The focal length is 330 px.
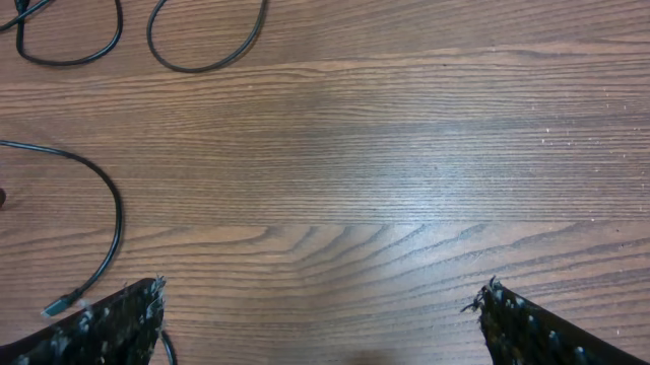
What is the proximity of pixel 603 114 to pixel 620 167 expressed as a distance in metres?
0.048

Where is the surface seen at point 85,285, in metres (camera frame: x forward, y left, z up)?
(0.302, 0.223, -0.095)

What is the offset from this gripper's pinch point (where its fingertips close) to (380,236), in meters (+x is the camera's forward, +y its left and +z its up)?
(0.185, -0.047, -0.012)

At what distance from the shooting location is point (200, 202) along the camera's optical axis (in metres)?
0.308

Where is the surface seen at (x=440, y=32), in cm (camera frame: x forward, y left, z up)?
(31.4, -10.9, 14.4)

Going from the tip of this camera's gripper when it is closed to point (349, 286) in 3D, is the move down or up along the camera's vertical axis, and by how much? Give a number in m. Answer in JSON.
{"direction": "down", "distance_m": 0.052}

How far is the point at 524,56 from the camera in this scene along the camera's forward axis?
29.8 cm

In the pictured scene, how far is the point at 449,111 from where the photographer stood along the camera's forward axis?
0.296 metres

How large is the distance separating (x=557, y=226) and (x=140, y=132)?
39.1 centimetres

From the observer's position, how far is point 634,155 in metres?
0.267

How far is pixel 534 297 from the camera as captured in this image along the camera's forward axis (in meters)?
0.255

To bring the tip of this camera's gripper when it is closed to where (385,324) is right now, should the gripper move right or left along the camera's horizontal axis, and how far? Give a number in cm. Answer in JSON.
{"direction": "right", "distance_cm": 4.9}

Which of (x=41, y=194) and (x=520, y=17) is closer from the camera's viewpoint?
(x=520, y=17)

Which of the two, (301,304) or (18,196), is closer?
(301,304)

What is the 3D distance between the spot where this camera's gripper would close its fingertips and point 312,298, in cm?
19.2

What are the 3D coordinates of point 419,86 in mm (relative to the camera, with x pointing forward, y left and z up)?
(305, -87, 89)

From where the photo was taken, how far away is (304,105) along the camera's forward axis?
1.036ft

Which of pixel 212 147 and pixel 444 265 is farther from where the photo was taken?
pixel 212 147

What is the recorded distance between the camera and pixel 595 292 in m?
0.250

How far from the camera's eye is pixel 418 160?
0.290 m

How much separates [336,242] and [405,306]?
76mm

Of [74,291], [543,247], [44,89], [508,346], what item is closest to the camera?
[508,346]

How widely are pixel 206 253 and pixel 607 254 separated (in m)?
0.330

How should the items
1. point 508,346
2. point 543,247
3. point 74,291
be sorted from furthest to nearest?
1. point 74,291
2. point 543,247
3. point 508,346

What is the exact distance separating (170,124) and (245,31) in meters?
0.123

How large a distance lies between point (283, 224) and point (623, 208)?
276 millimetres

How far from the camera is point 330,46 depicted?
1.071ft
